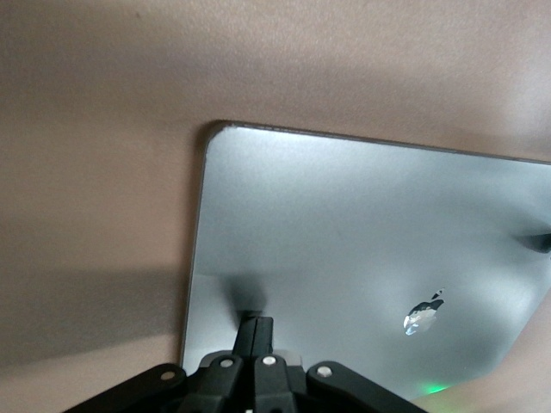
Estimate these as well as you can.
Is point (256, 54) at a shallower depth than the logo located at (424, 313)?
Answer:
yes
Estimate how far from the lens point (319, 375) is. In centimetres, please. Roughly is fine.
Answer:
11
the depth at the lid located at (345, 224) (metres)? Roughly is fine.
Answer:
0.16
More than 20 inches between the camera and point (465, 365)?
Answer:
no
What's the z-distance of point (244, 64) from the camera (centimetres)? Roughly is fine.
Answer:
12
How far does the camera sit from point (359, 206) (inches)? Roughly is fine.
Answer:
6
